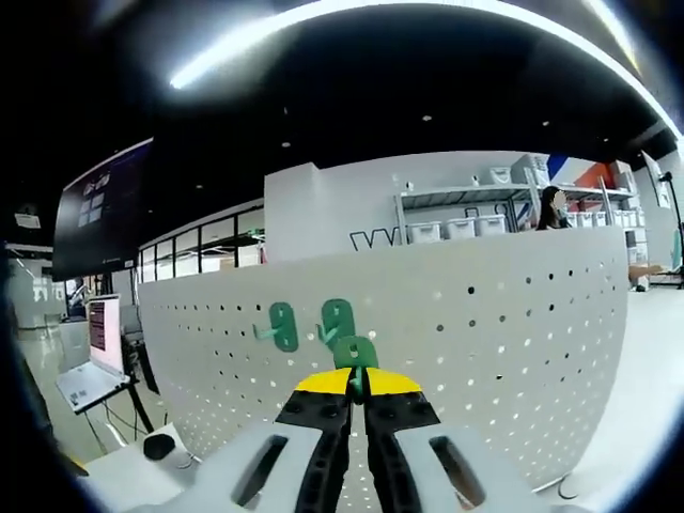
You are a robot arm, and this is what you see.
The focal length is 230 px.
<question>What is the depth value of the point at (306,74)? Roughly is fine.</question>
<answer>146 cm.</answer>
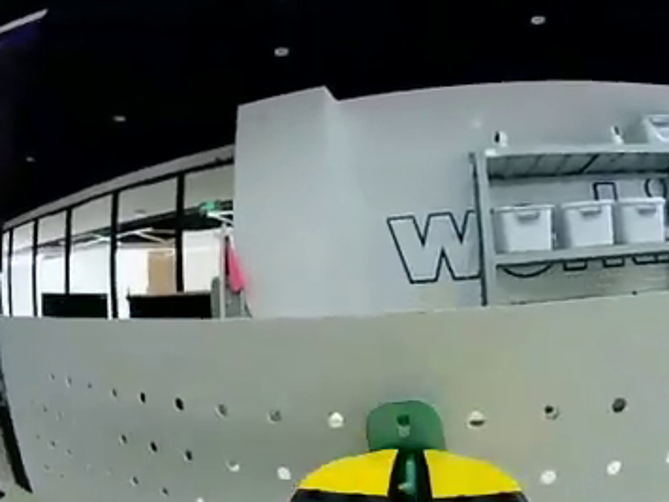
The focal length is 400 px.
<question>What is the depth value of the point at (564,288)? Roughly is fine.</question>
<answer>217 cm.</answer>
